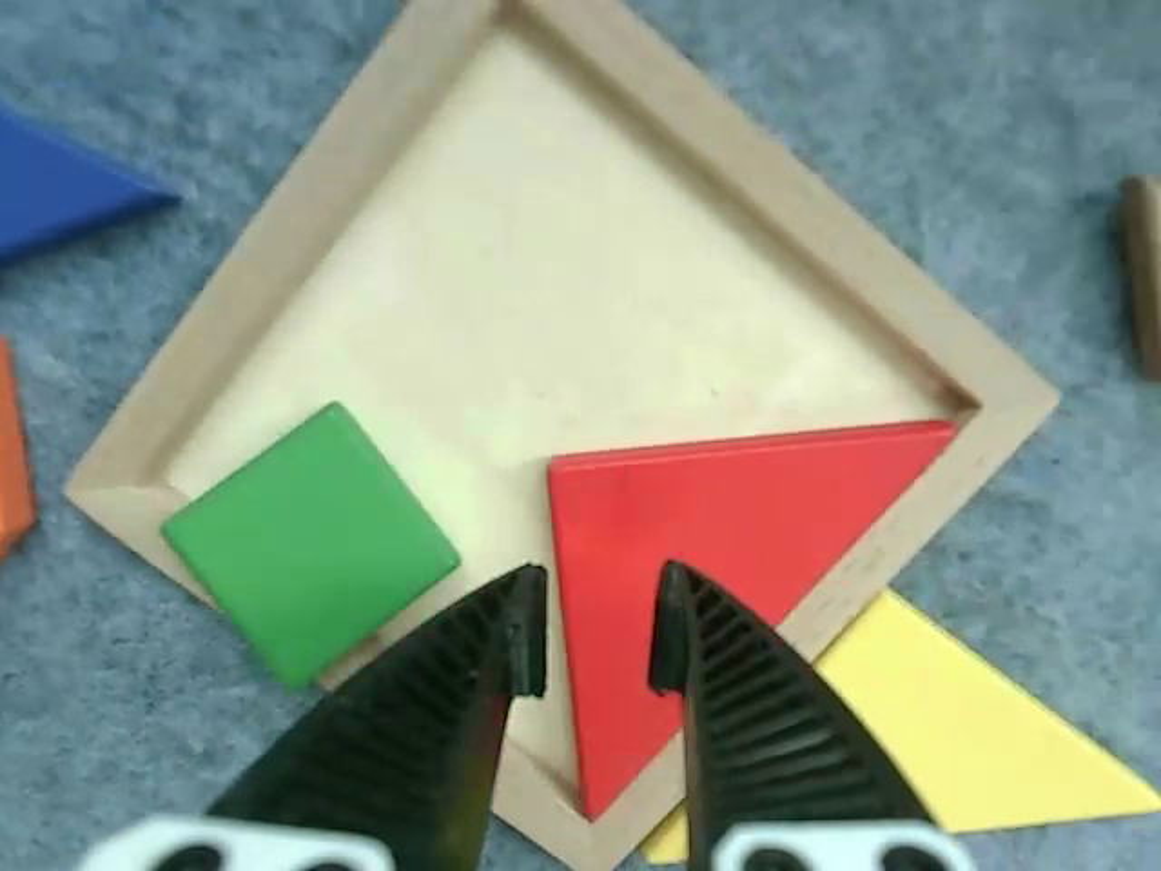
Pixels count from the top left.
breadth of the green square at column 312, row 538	0.037 meters
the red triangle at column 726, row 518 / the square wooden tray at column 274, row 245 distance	0.087 meters
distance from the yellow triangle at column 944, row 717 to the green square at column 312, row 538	0.114 meters
